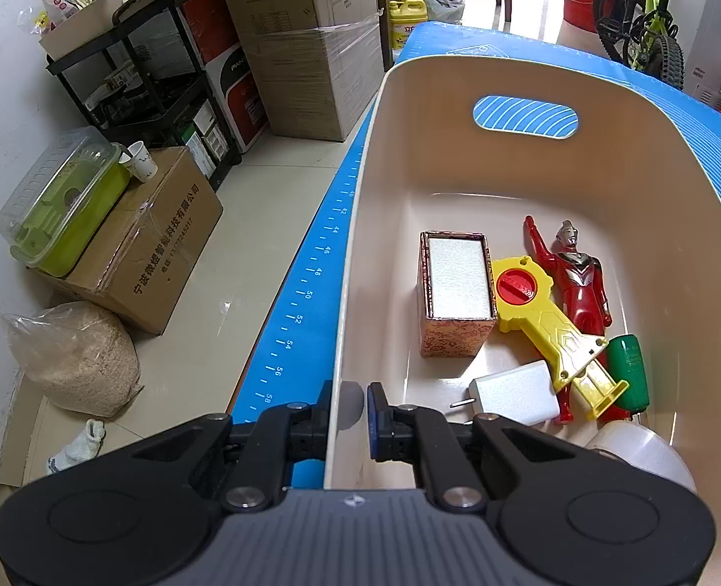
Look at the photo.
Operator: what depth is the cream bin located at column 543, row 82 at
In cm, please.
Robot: about 20.2 cm
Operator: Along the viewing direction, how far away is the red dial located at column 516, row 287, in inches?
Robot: about 8.5 in
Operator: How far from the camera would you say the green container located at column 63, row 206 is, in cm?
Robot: about 57.5 cm
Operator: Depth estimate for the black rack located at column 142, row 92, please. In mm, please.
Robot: about 692 mm
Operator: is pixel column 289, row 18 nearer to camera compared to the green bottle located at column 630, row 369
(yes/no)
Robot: no
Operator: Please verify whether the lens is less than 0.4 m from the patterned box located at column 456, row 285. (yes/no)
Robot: yes
